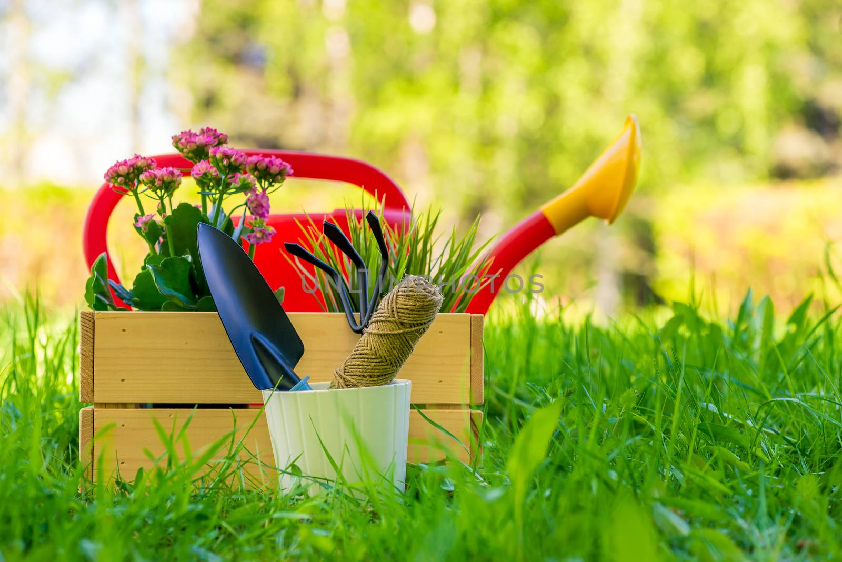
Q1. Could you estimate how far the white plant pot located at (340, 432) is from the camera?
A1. 71.7 centimetres

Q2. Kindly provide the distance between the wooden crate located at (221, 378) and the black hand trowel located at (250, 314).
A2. 8.6 centimetres

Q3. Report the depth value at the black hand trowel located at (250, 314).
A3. 74.6 centimetres

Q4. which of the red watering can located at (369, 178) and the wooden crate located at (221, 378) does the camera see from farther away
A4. the red watering can

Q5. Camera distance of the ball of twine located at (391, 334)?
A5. 71.7 centimetres

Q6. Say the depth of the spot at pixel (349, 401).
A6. 71.1 centimetres

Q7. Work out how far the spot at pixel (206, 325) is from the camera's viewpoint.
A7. 79.1 centimetres

